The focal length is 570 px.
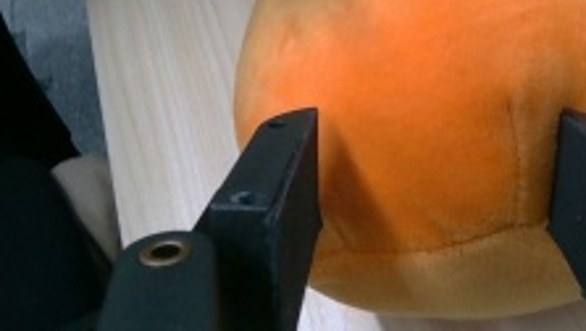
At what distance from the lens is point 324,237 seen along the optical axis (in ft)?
0.338

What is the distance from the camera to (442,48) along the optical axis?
8.6cm

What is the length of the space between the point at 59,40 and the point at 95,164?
114.5 centimetres

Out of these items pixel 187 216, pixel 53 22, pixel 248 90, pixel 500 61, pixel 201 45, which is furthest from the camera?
pixel 53 22

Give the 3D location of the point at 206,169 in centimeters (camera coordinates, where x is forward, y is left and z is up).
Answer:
(22.6, 3.2, -0.1)

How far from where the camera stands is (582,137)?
7.7 centimetres

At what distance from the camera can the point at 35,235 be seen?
1.013 ft

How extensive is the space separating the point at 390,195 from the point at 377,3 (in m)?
0.032

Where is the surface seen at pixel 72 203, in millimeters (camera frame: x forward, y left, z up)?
(339, 119, -20)

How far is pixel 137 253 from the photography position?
0.224 ft

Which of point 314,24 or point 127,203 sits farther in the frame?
point 127,203

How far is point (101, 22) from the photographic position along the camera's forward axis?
29.3 centimetres

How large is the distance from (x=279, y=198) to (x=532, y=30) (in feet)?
0.159

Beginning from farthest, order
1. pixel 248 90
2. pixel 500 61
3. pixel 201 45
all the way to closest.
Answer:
pixel 201 45, pixel 248 90, pixel 500 61

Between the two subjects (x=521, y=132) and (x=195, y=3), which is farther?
(x=195, y=3)

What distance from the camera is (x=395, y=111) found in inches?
3.55

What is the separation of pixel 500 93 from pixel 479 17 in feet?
0.062

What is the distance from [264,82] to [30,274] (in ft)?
0.733

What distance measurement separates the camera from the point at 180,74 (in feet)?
0.840

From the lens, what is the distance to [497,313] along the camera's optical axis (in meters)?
0.121

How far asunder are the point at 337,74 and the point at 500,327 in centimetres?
10.5

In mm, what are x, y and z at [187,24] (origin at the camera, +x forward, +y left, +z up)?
(272, 48, 66)

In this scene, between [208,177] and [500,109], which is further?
[208,177]
